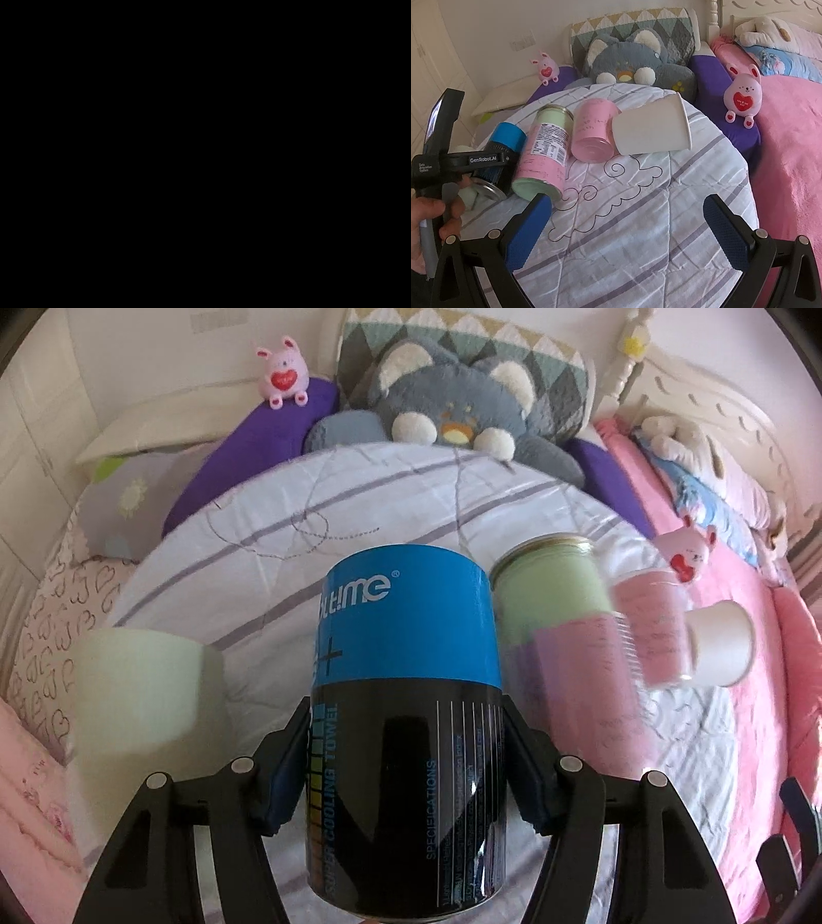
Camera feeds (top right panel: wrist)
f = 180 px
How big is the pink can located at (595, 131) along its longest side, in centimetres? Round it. It's about 9 centimetres long.
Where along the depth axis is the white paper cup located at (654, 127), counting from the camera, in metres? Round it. I'd estimate 0.20 metres.
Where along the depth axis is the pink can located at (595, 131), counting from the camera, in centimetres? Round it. 22 centimetres, roughly.
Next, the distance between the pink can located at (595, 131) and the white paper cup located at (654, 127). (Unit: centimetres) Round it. Straight line: 7 centimetres.
